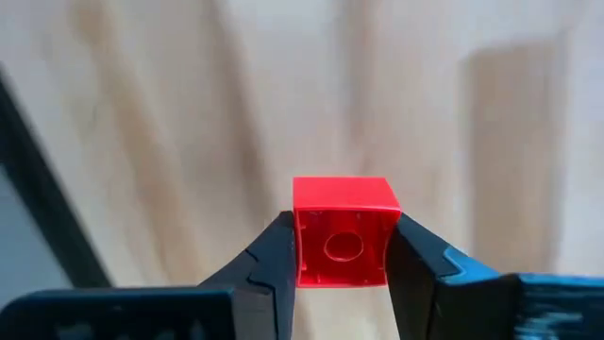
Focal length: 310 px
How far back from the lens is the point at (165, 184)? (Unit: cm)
Depth: 13.8 centimetres.
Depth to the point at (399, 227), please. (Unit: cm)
That's 8.9 centimetres.
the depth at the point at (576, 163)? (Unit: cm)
I'd estimate 13.8 centimetres.
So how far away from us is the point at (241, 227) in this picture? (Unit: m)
Somewhere near 0.147 metres.
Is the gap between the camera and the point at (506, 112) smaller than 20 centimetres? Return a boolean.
true
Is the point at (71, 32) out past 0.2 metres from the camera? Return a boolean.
false
